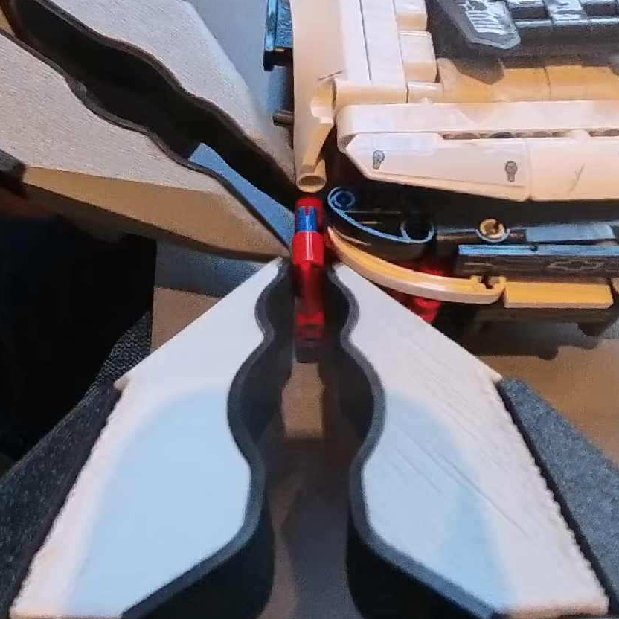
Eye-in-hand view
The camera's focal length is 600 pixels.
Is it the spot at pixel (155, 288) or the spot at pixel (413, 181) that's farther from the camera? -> The spot at pixel (155, 288)
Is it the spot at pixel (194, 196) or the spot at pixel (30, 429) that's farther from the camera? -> The spot at pixel (30, 429)
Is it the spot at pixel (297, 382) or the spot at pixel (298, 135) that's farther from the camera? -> The spot at pixel (297, 382)
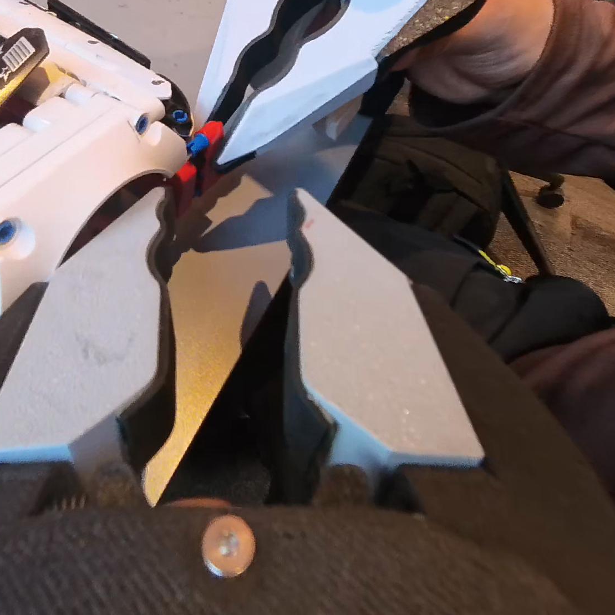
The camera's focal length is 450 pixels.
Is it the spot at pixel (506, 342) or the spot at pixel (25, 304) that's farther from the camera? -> The spot at pixel (506, 342)
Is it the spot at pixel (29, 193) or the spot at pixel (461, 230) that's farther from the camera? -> The spot at pixel (461, 230)
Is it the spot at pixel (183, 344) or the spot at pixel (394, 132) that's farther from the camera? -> The spot at pixel (394, 132)
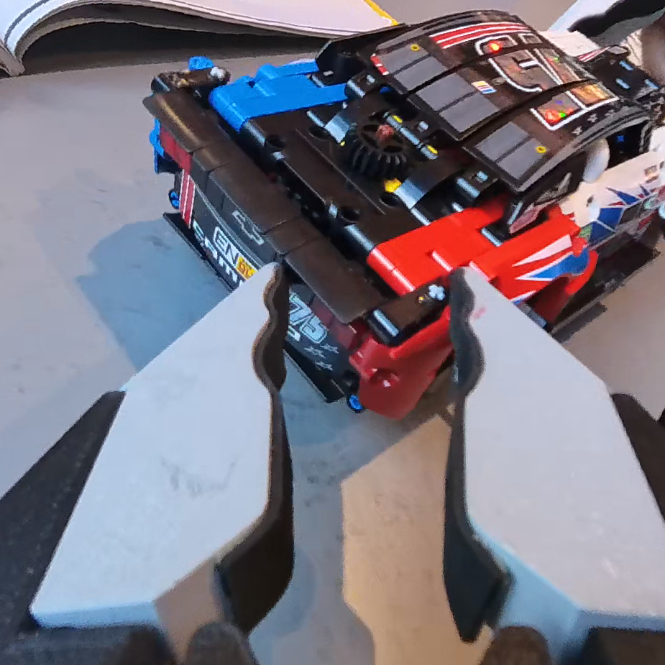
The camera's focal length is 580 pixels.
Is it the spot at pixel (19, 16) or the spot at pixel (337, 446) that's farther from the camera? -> The spot at pixel (19, 16)
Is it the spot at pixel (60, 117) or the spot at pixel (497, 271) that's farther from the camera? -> The spot at pixel (60, 117)
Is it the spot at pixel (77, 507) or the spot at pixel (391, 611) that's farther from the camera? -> The spot at pixel (391, 611)
